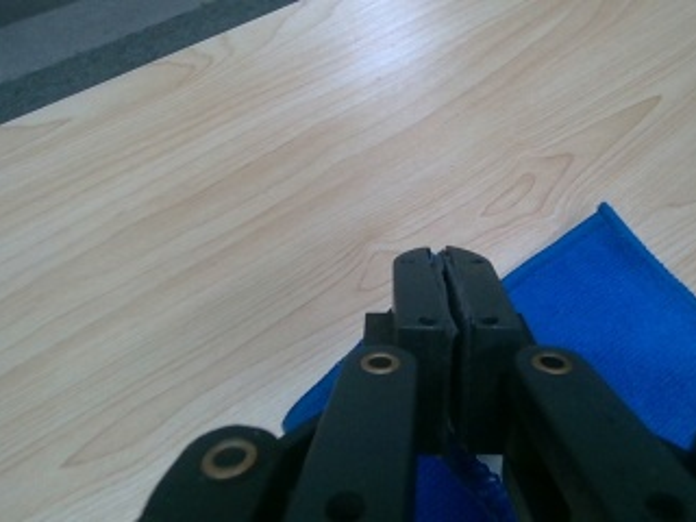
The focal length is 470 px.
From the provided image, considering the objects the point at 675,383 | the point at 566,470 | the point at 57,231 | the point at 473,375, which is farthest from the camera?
the point at 57,231

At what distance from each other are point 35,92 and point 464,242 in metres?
1.22

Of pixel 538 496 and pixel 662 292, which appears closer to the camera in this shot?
pixel 538 496

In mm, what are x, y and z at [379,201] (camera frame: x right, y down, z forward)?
(16, -28, 225)

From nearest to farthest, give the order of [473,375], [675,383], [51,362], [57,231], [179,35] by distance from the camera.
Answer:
[473,375]
[675,383]
[51,362]
[57,231]
[179,35]

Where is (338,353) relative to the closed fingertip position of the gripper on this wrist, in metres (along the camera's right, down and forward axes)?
(-0.023, 0.030, 0.080)

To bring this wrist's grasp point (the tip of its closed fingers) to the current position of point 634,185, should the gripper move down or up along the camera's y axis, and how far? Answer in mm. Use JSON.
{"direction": "up", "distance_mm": 44}

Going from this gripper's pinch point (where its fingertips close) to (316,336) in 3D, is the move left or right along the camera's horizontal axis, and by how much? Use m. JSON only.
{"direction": "left", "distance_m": 0.032}

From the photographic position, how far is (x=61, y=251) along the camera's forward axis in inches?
8.79

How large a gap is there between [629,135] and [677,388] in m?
0.13

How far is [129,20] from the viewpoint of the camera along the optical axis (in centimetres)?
121.5

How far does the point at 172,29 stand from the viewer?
119.2cm

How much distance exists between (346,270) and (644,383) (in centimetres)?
12.8

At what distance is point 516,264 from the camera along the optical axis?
0.20 metres

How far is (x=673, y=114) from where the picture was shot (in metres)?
0.24

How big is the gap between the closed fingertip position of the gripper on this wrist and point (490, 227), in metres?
0.11

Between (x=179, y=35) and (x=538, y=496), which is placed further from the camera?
(x=179, y=35)

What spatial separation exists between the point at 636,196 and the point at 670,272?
0.147 ft

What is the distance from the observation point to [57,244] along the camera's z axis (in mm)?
225

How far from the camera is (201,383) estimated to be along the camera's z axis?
0.624 feet

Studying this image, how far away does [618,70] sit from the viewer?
10.10 inches

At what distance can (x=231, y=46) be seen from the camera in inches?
11.11

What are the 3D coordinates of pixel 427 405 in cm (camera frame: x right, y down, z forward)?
(1.4, 2.5, 8.2)

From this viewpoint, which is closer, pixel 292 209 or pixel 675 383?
pixel 675 383

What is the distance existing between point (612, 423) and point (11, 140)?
298 mm

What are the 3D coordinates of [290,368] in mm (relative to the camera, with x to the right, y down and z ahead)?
(-22, 43, 190)

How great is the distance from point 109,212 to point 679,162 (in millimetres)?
281
